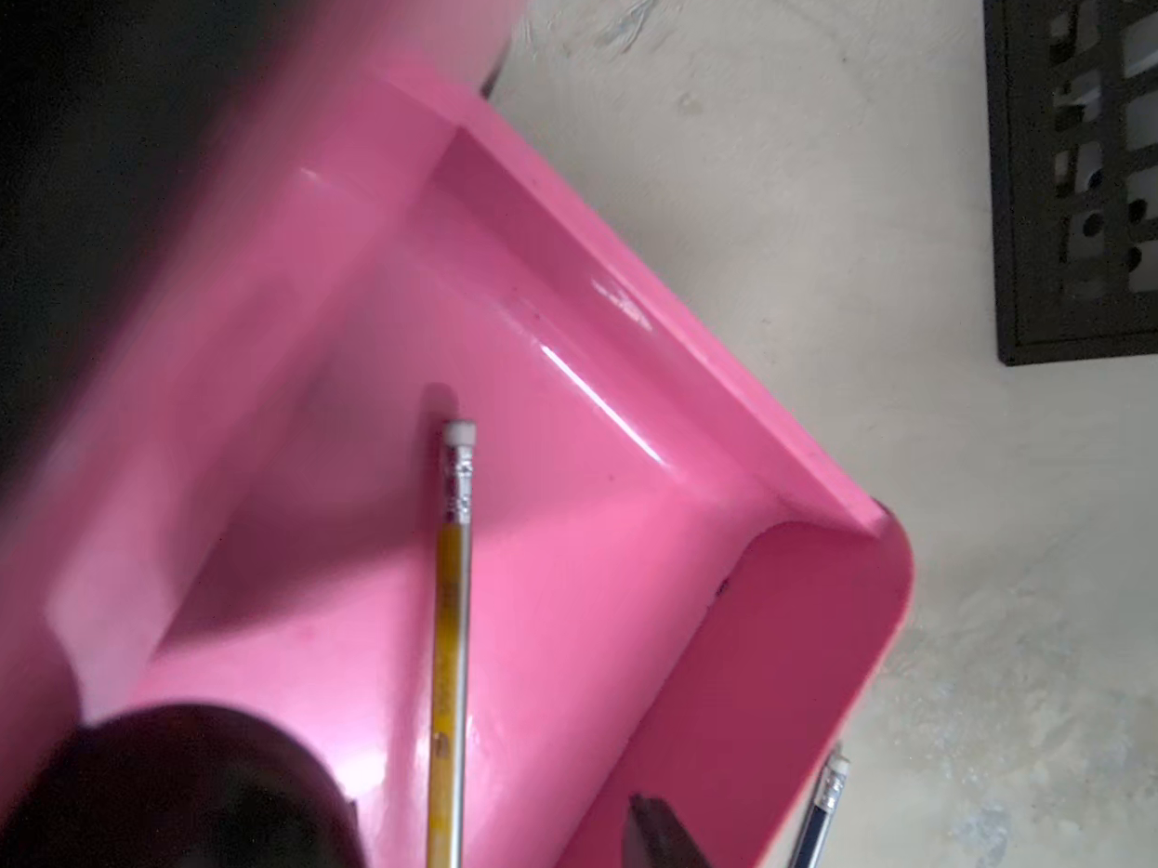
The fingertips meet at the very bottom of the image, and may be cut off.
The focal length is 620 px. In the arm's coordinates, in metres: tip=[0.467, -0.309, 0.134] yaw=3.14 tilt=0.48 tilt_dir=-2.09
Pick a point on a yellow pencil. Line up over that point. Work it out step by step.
Yellow pencil: pixel (459, 433)
Spot straight below the gripper: (467, 745)
Gap right in the image ≈ -0.001 m
Gap up in the image ≈ 0.057 m
Image right, in the arm's axes = (cos(yaw), sin(yaw)) = (cos(3.14), sin(3.14)) = (-1.000, 0.002)
Image up, in the arm's axes = (-sin(yaw), cos(yaw)) = (-0.002, -1.000)
Move = gap right × image right + gap up × image up = -0.001 × (-1.000, 0.002) + 0.057 × (-0.002, -1.000) = (0.001, -0.057) m
Goal = tip + move = (0.467, -0.309) + (0.001, -0.057) = (0.468, -0.366) m
Distance to move = √(0.001² + (-0.057)²) = 0.057 m
Already lined up (within 0.02 m)? 0.057 ≥ 0.02, so no
